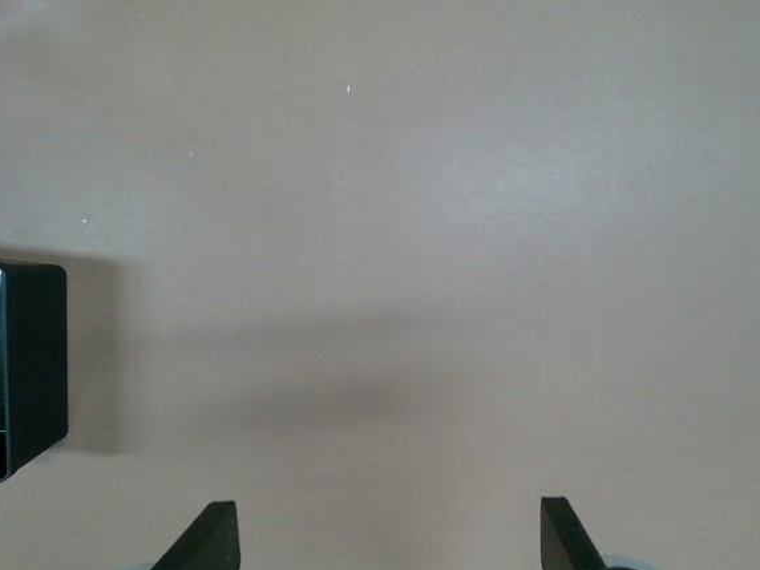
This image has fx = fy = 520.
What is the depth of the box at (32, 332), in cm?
59.2
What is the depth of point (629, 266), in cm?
60.5
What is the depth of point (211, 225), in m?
0.613
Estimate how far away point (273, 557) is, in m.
0.675
